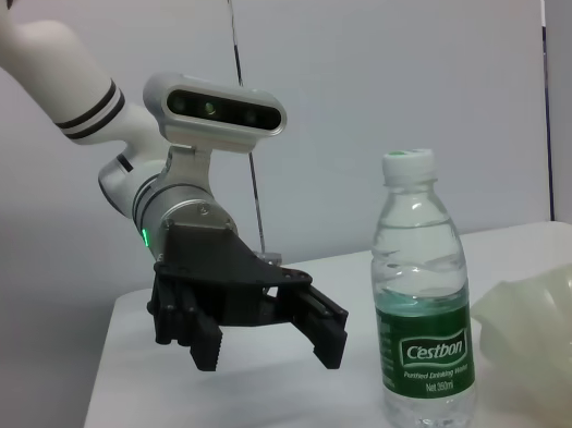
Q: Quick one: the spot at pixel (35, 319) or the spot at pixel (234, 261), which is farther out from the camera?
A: the spot at pixel (35, 319)
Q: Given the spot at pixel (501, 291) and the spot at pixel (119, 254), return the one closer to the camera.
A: the spot at pixel (501, 291)
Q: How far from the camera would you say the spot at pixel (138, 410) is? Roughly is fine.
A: roughly 0.50 m
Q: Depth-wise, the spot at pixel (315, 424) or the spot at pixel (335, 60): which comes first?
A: the spot at pixel (315, 424)
